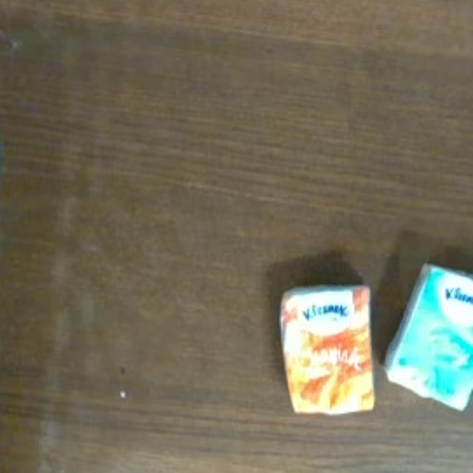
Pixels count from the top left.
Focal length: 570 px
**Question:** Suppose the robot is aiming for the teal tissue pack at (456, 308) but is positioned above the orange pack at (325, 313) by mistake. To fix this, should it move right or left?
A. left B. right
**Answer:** B.

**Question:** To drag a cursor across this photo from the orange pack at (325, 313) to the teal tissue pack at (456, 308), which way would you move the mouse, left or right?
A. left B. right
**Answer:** B.

